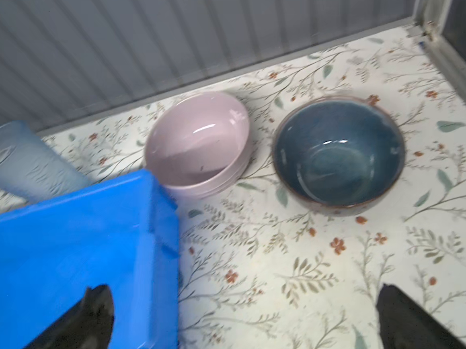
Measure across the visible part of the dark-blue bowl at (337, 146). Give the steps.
Real size ≈ 13.8 cm
Edges: (295, 196), (379, 109)
Apparent size = sqrt((379 - 295)^2 + (196 - 109)^2) = 121 px
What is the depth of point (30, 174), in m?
0.362
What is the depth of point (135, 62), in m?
0.525
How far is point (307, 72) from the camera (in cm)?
47.0
